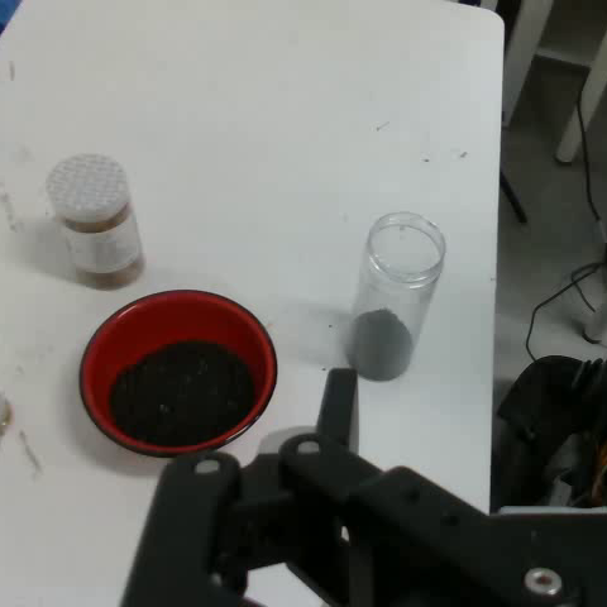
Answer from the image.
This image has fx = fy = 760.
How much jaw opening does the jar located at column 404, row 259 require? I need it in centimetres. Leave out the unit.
6.0
